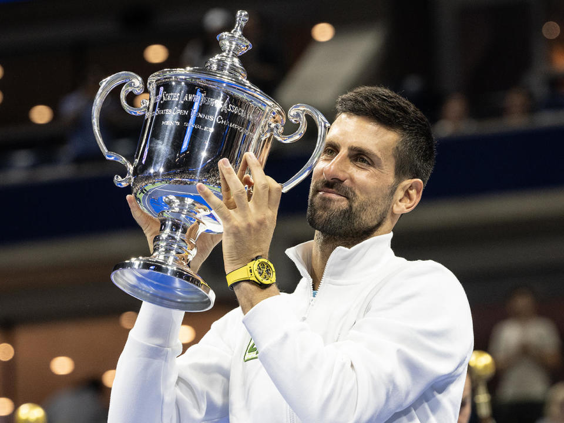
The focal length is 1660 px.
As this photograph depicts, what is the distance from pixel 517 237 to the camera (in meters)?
15.9

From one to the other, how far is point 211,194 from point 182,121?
34 centimetres

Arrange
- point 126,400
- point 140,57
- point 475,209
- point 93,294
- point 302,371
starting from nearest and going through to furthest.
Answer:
point 302,371
point 126,400
point 475,209
point 93,294
point 140,57

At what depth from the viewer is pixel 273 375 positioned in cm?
343

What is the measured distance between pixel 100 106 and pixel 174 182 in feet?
1.59

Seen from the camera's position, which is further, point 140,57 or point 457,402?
point 140,57

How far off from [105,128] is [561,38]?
6557 millimetres

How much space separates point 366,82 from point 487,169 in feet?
20.7

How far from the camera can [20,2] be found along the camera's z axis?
21.6 m

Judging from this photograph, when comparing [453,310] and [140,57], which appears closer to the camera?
[453,310]

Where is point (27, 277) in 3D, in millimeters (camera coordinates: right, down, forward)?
(-2633, 685, 17203)

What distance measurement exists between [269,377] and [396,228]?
1207cm

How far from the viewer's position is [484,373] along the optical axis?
561 cm

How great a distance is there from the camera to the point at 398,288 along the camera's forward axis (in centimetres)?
385

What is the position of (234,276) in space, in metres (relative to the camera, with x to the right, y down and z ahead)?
(-0.10, 0.14, 3.60)

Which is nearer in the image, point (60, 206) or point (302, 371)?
point (302, 371)

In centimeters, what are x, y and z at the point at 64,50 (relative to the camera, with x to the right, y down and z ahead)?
(-282, -209, 2148)

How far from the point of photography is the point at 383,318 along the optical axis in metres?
3.68

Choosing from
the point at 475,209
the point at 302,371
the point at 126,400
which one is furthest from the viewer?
the point at 475,209

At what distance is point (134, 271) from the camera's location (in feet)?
12.6

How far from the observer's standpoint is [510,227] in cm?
1547

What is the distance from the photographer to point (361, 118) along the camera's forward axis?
169 inches

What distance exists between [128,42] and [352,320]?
17473 millimetres
